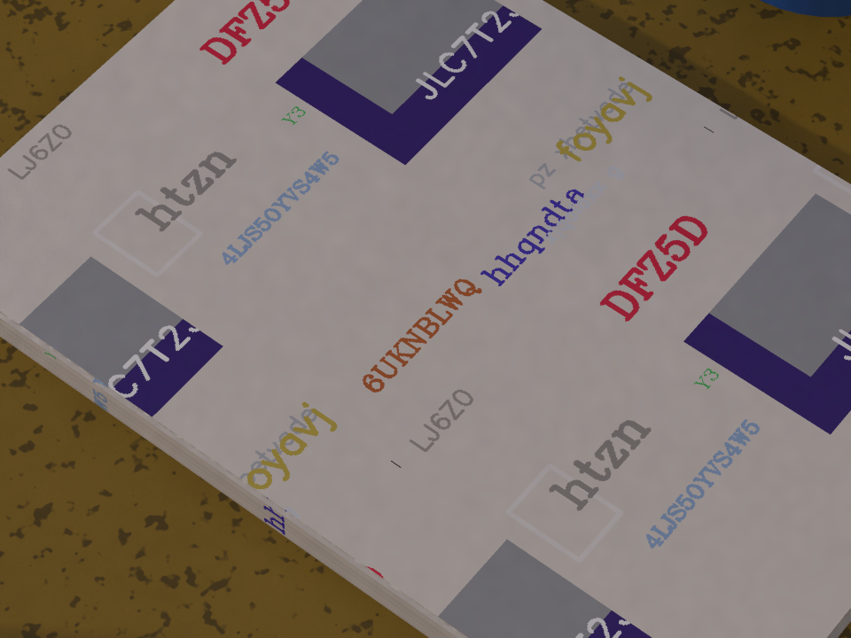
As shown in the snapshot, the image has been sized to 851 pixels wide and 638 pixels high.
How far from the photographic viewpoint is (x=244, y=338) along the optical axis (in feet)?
2.179

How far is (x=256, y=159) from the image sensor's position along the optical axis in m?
0.694

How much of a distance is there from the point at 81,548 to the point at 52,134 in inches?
4.35

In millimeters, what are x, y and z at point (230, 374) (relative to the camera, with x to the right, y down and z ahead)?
(-44, 13, 659)

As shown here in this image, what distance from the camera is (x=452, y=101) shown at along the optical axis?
27.76 inches

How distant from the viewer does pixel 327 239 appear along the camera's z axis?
2.233ft

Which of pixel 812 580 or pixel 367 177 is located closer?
pixel 812 580

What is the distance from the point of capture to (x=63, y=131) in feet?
2.289

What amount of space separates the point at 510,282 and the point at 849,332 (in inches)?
3.13

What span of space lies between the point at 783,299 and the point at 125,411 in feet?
0.507

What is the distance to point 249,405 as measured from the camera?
0.654 m

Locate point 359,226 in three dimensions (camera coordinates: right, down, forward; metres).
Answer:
(-0.016, -0.022, 0.683)

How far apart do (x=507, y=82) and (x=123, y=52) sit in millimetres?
95

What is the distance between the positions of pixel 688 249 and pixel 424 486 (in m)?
0.091

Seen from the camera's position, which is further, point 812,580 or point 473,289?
point 473,289

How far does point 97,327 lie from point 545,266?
105 millimetres

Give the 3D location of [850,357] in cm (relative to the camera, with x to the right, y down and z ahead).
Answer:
(9.8, 0.9, 66.4)

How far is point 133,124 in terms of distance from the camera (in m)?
0.699

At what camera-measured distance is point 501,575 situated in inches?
24.80

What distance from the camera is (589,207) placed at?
68.7 cm

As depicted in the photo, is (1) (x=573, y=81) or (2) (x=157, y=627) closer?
(2) (x=157, y=627)
